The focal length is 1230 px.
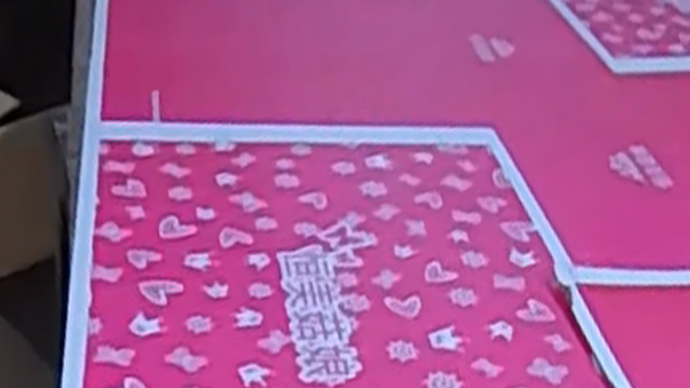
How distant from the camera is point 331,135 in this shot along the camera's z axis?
0.886 meters

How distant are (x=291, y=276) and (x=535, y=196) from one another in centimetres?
21.9

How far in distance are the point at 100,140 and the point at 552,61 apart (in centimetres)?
44.0

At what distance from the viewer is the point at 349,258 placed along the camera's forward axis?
72.0 cm

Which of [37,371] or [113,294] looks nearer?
[113,294]

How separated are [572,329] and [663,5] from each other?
2.157 feet

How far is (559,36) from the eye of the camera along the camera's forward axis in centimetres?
114.8

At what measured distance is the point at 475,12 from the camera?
1173 mm

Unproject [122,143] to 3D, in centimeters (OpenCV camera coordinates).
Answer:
(-15.1, -3.5, 84.1)

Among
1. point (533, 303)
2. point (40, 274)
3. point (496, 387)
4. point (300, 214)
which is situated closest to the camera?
point (496, 387)

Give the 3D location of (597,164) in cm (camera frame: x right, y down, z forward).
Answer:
(18.5, -2.2, 89.3)

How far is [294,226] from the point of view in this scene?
0.753 m

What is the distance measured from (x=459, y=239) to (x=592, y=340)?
12.7cm

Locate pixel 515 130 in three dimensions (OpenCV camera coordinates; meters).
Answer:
(0.131, -0.049, 0.940)

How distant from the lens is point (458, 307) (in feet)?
2.255

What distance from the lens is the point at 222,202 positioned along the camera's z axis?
773 mm

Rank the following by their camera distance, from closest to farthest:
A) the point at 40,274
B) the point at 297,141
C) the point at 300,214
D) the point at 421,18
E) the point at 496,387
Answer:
the point at 496,387
the point at 300,214
the point at 297,141
the point at 40,274
the point at 421,18

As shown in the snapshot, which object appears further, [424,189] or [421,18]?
[421,18]

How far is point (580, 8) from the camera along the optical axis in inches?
48.16

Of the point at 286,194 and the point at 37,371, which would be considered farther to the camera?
the point at 37,371

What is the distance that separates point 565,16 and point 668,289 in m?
0.525

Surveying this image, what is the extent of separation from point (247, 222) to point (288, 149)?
0.106m

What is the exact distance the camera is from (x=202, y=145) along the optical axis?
85.0 centimetres
